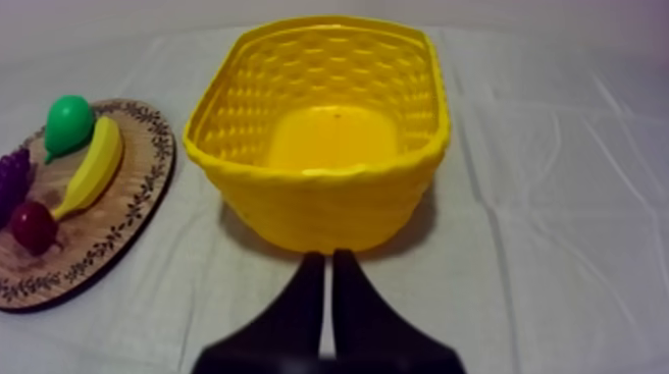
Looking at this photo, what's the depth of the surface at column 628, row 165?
0.365 m.
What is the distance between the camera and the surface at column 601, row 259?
0.288 m.
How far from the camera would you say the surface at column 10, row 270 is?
0.294 m.
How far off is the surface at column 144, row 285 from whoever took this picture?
0.294 m.
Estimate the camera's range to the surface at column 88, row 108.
0.412 m.
